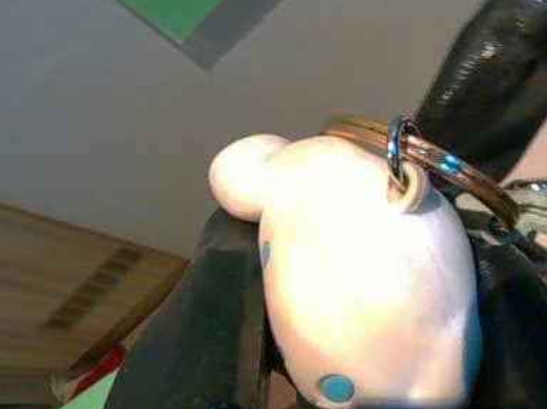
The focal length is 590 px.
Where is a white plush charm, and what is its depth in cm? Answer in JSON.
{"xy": [368, 263], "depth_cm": 6.2}
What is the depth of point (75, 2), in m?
0.544
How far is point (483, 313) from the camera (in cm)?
6.5
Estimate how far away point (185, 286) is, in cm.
6.9
